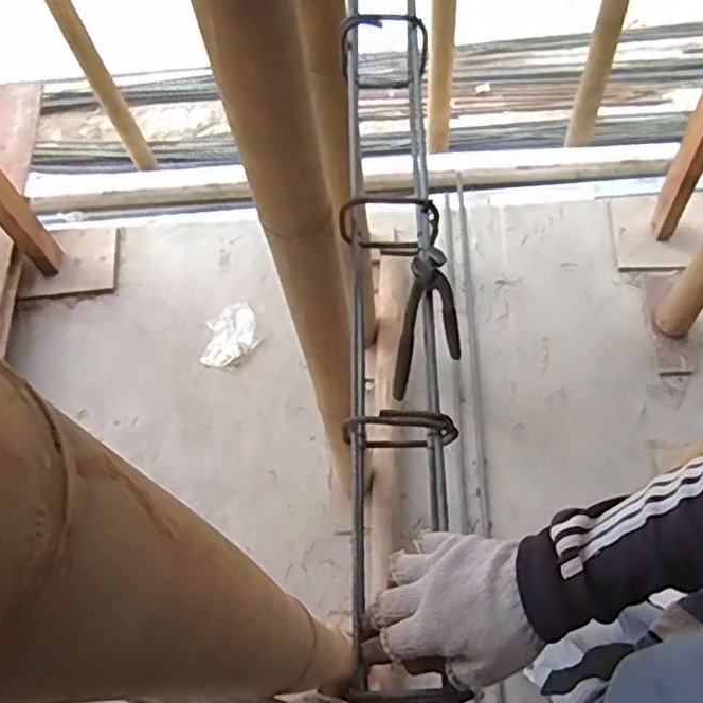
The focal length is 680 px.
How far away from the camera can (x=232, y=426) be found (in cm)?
176.9

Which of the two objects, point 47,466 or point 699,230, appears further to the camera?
point 699,230

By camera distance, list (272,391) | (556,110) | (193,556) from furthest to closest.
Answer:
(556,110), (272,391), (193,556)

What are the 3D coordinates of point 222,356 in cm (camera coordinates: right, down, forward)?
(-33.9, 2.1, 187.4)

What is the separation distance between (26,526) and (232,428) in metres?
1.66

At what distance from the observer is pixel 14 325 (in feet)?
6.49

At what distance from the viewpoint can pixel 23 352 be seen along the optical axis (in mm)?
1939

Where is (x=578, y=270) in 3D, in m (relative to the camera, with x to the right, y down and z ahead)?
(0.630, -0.219, 1.869)

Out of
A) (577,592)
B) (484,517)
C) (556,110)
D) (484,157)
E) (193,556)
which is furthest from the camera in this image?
(556,110)

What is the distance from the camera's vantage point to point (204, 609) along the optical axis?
24.8 cm

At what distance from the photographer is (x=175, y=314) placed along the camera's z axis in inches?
76.75

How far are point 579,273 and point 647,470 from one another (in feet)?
1.87

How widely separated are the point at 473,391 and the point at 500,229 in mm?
517

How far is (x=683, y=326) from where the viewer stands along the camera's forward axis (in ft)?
5.54

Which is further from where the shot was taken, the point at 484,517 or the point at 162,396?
the point at 162,396

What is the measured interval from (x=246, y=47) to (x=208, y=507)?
1.31 metres

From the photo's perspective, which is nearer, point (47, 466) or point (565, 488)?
point (47, 466)

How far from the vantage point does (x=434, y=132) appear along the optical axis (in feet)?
7.62

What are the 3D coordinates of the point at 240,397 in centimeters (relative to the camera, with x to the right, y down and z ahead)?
(-28.4, 12.7, 180.8)

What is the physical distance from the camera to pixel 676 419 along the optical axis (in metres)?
1.69

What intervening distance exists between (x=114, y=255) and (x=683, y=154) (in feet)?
5.05

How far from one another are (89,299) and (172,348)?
0.29 meters

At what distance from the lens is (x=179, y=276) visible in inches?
78.75
